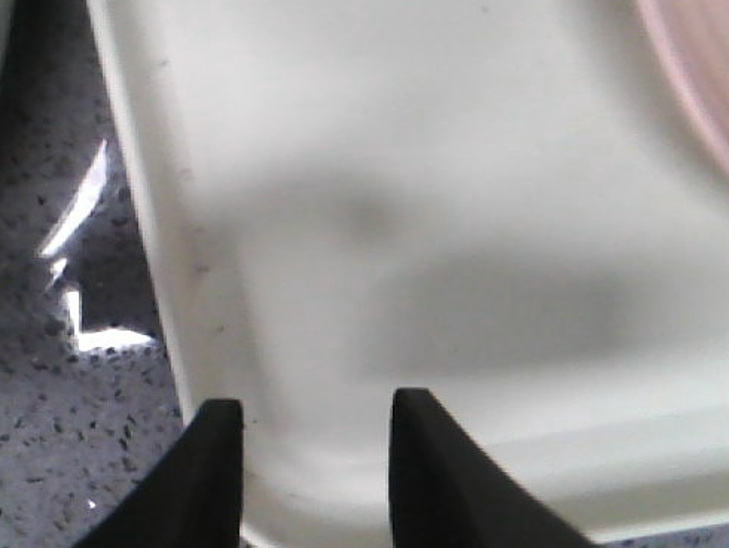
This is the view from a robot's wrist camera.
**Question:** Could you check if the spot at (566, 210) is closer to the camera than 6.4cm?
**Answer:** No.

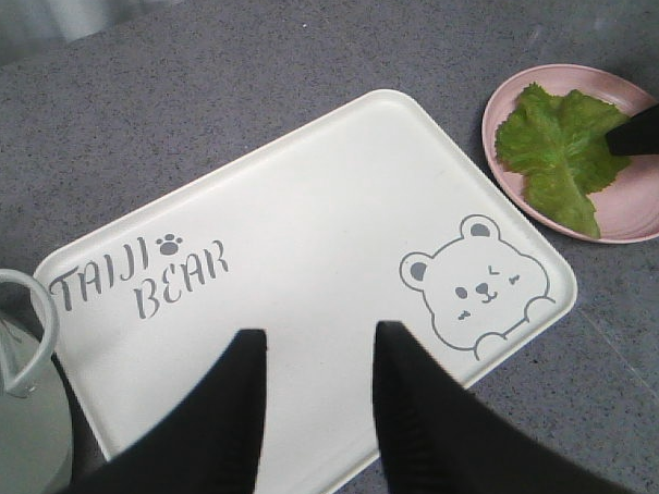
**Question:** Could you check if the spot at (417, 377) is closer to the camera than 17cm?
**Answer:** Yes.

